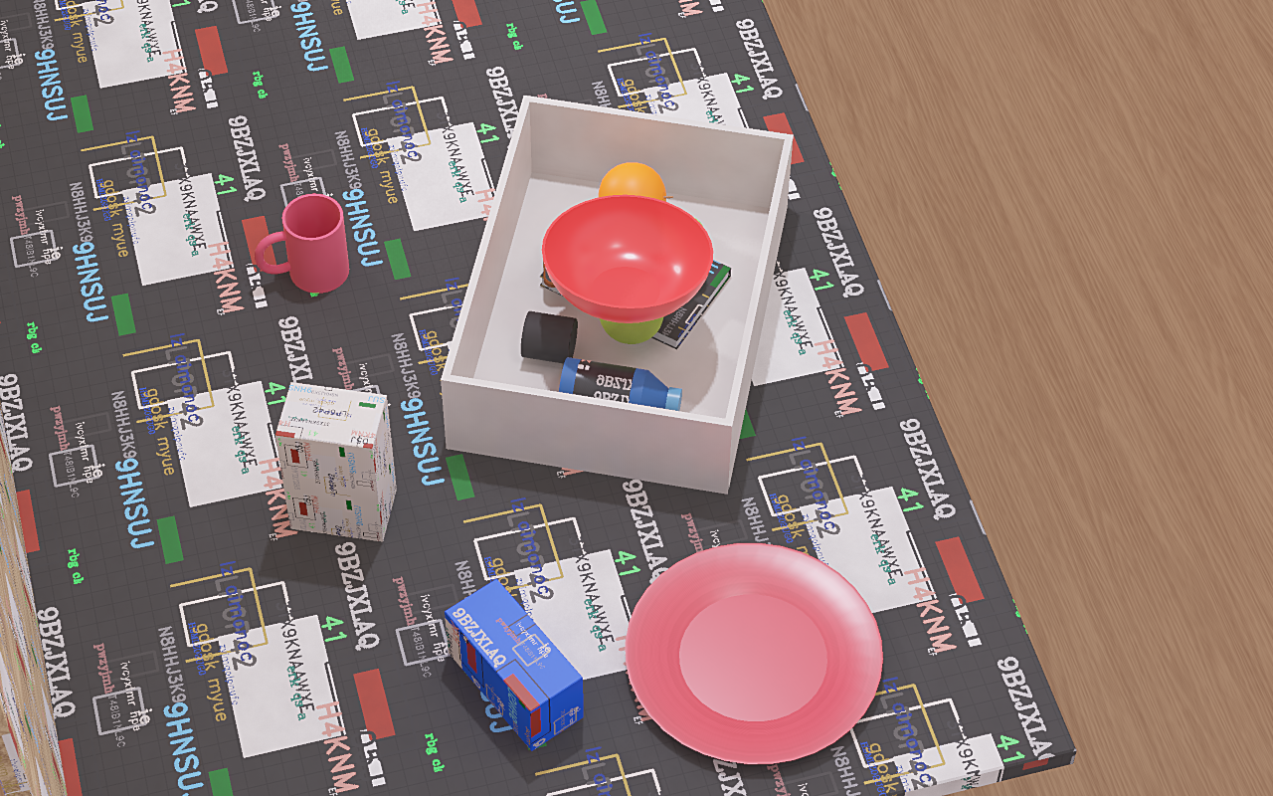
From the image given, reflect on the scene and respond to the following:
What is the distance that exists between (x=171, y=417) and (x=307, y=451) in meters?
0.265

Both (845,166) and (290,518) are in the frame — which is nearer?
(290,518)

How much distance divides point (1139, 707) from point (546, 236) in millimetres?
1241

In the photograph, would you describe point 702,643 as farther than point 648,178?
No

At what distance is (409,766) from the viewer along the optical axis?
8.736 feet

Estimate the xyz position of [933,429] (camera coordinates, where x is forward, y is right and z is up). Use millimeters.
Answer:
(2910, 314, -33)

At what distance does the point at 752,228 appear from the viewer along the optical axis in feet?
10.071

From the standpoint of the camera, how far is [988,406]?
3957 millimetres

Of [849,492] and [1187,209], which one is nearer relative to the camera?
[849,492]

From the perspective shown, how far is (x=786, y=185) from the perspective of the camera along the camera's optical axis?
3.014 metres

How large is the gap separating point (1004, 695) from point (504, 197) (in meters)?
0.757

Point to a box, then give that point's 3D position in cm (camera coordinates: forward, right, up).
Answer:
(336, 461), at (271.3, -29.6, -6.2)

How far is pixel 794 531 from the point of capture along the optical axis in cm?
283.0

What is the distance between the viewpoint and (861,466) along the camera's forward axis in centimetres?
288.1

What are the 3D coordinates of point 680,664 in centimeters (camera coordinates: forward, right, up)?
(273.0, 4.4, -26.4)

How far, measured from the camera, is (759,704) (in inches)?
106.41

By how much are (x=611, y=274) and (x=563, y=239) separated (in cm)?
6.3

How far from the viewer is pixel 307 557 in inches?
110.45

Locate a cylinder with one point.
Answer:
[548, 336]
